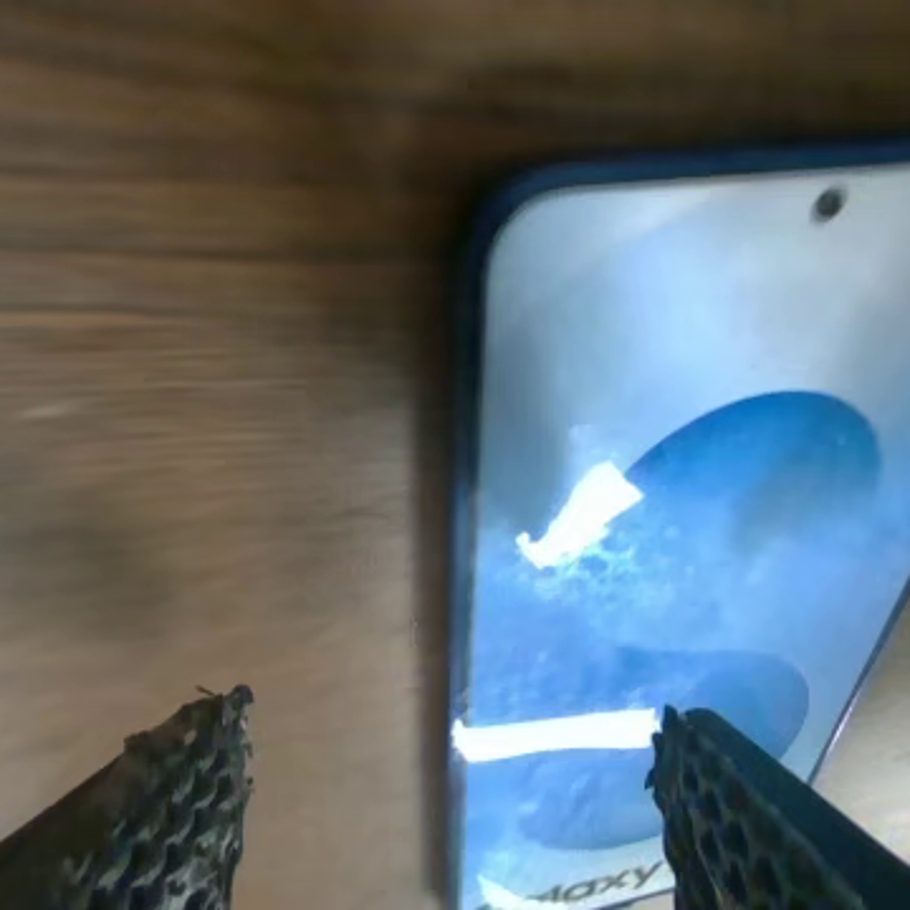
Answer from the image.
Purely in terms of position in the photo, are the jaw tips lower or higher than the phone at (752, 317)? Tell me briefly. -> The jaw tips are lower in the photo.
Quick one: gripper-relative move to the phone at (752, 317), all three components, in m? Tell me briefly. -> 0.032 metres to the right, 0.047 metres up and 0.016 metres forward.
